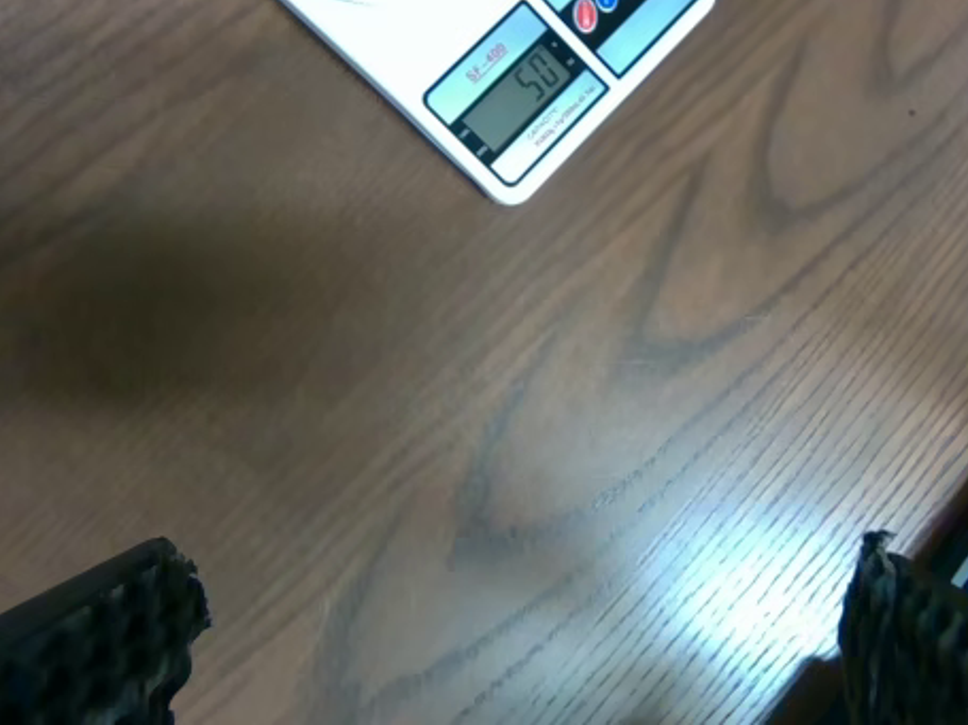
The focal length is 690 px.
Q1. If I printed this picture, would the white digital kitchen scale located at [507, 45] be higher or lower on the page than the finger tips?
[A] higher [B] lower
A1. [A]

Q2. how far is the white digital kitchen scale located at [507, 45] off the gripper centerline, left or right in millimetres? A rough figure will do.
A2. Left: 9 millimeters.

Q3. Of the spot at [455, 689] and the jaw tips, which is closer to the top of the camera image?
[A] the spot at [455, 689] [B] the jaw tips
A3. [B]

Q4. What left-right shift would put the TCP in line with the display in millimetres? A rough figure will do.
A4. Right: 3 millimeters.

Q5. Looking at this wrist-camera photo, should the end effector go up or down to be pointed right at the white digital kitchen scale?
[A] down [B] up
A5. [B]

